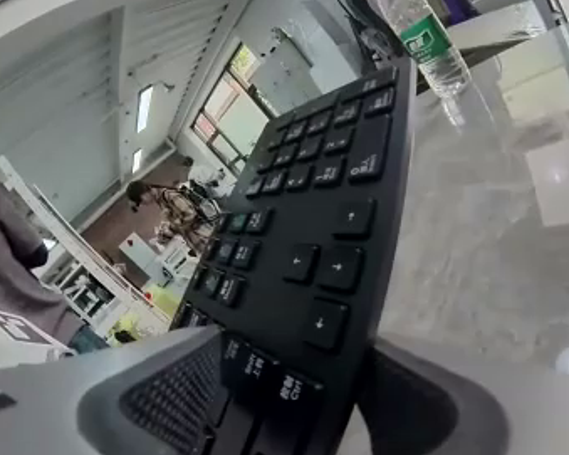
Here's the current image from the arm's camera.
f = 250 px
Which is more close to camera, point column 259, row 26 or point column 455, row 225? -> Point column 455, row 225
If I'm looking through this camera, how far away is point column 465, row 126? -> 0.23 m
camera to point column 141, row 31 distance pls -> 2.11 m
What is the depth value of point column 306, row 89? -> 2.92 m
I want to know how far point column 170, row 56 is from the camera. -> 3.06 m
